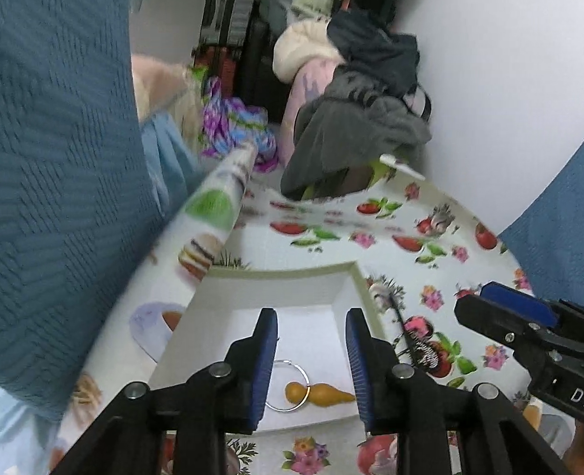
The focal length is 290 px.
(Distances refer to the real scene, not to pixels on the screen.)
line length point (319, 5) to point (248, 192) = 107.0 cm
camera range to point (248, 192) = 74.6 cm
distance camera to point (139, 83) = 35.2 cm
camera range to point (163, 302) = 23.7 cm
